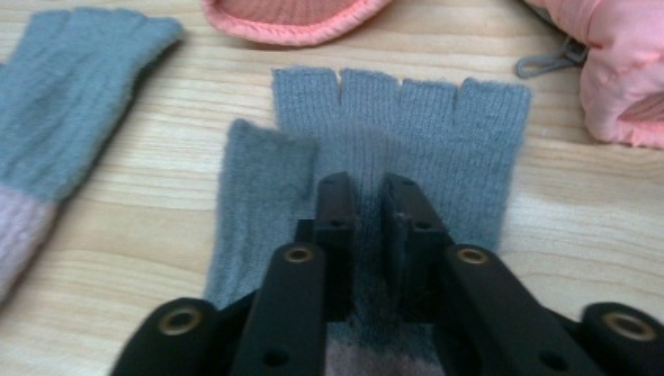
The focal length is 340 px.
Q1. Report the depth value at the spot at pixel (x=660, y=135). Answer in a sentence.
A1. Measured from the camera, the spot at pixel (x=660, y=135) is 0.119 metres away.

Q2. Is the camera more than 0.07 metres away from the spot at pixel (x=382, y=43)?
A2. yes

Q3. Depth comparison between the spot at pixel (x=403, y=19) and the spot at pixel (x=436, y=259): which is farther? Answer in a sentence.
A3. Between the spot at pixel (x=403, y=19) and the spot at pixel (x=436, y=259), the greater distance from the camera belongs to the spot at pixel (x=403, y=19).

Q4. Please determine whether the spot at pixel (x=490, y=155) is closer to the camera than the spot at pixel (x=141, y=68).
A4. yes

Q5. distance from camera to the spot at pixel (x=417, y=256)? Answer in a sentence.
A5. Looking through the camera, the spot at pixel (x=417, y=256) is about 0.070 metres away.

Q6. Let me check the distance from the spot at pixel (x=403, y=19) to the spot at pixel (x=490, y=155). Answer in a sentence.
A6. Taking depth into account, the spot at pixel (x=403, y=19) and the spot at pixel (x=490, y=155) are 0.096 metres apart.

